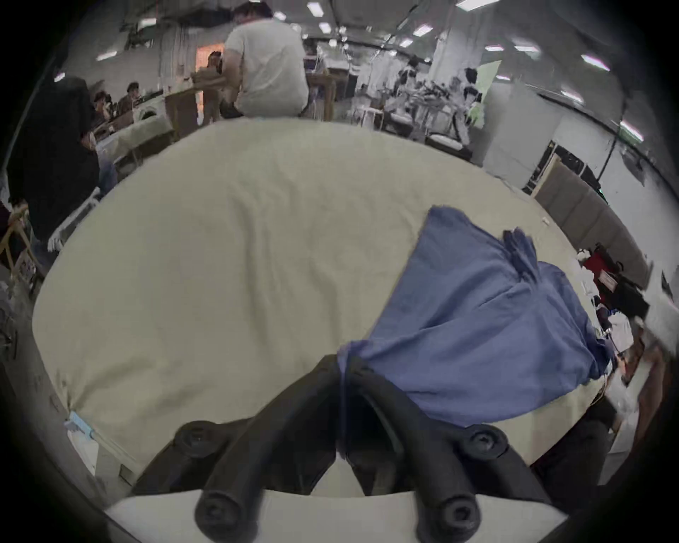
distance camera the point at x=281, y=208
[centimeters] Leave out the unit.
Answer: 30.5
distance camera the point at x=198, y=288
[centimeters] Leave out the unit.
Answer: 19.7
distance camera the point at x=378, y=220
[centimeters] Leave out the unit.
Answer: 32.0
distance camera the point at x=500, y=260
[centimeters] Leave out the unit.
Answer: 30.1
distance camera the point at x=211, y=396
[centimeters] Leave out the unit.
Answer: 13.4
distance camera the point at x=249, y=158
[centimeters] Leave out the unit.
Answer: 42.4
